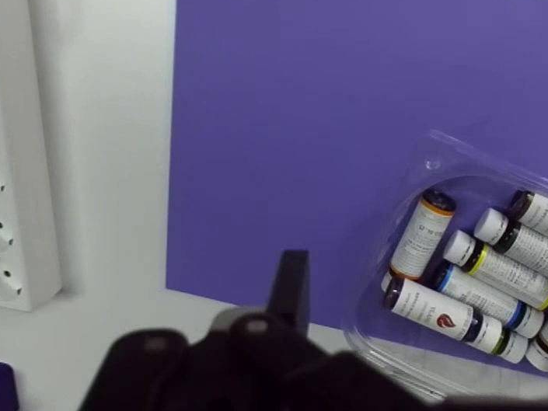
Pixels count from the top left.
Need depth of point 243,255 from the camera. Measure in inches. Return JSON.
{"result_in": 17.2}
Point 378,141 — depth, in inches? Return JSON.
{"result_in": 14.7}
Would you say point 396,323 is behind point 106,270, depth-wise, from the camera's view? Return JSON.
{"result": false}
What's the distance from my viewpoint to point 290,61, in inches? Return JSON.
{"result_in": 14.7}
